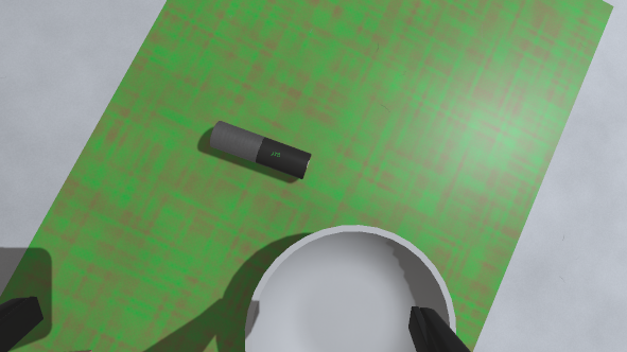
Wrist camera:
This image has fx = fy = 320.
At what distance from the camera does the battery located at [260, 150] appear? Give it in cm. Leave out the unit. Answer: 15.8
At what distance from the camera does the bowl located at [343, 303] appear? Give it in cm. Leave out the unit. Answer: 16.5
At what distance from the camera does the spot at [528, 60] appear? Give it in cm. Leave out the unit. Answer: 18.6
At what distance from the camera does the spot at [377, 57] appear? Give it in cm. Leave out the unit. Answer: 18.0
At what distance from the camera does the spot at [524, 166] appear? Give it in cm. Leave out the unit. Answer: 18.1
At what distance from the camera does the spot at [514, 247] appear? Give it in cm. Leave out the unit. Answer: 17.7
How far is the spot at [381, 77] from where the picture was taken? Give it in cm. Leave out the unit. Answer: 18.0
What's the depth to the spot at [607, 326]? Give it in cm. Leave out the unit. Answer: 17.8
